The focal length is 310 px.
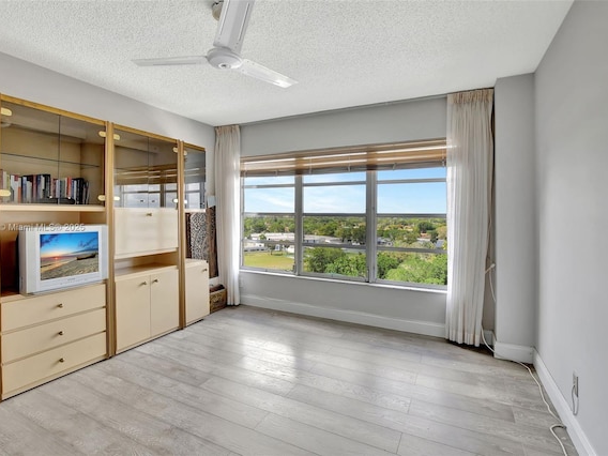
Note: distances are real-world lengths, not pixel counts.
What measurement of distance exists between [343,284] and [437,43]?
9.11 ft

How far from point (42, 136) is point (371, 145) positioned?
3.29 m

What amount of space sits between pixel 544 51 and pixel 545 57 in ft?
0.17

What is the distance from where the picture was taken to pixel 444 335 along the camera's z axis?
11.8 ft

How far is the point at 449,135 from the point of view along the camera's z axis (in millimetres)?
3459

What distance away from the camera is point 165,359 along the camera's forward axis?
2.96 meters

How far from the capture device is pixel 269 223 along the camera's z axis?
4.71m

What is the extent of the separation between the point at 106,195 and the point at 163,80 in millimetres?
1247

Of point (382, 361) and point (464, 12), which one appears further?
point (382, 361)

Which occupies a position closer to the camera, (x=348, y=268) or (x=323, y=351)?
(x=323, y=351)

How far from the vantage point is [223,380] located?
2.58m

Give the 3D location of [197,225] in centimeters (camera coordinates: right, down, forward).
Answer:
(-151, -4, 435)

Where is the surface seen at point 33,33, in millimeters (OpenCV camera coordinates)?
(-1963, -1409, 2182)

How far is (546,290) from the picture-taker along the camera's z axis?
2605 mm

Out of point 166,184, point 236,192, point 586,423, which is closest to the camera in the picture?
point 586,423

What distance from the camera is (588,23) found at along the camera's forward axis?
1.84m

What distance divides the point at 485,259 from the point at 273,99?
9.44 feet

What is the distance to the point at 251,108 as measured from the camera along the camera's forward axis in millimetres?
3901

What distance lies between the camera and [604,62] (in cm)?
166

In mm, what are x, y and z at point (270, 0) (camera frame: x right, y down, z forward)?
(-209, -1382, 1895)

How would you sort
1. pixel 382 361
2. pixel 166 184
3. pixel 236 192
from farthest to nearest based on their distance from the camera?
1. pixel 236 192
2. pixel 166 184
3. pixel 382 361

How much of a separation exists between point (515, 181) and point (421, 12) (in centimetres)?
184
